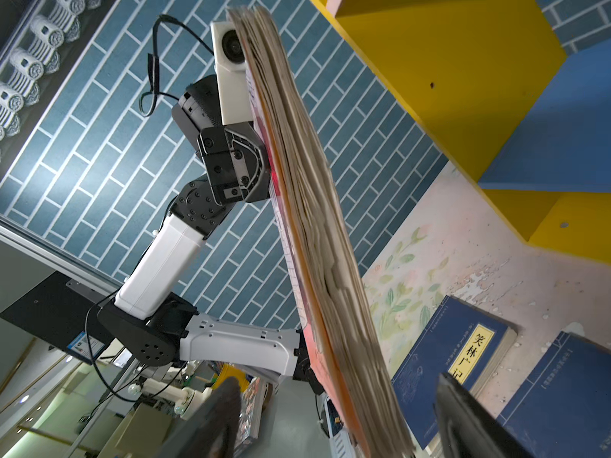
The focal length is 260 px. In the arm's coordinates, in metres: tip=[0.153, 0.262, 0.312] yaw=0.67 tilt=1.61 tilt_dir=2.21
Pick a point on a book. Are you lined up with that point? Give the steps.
Book: at (590, 406)
Where the gripper would land if lowered vertically: (355, 404)
Offset right in the picture: about 0.056 m
Offset up in the picture: about 0.098 m
Picture right, in the arm's axes = (cos(yaw), sin(yaw)) = (cos(0.67), sin(0.67)) = (0.784, 0.621)
Picture up, in the arm's axes = (-sin(yaw), cos(yaw)) = (-0.621, 0.784)
Move = offset right * picture right + offset up * picture up = 0.056 * (0.784, 0.621) + 0.098 * (-0.621, 0.784) = (-0.017, 0.112) m
New position = tip + move = (0.153, 0.262) + (-0.017, 0.112) = (0.136, 0.374) m
Distance to move = sqrt((-0.017)^2 + 0.112^2) = 0.113 m
Lined up (within 0.02 m)? 0.113 >= 0.02, so no
